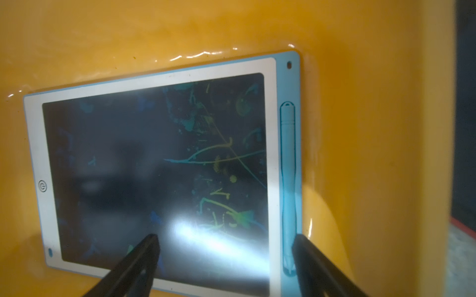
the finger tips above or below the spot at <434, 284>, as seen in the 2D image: above
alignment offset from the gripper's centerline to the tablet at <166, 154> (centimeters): left: 4.7; up: 2.9
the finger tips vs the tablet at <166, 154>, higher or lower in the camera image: lower
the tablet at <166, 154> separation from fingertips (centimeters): 7.1
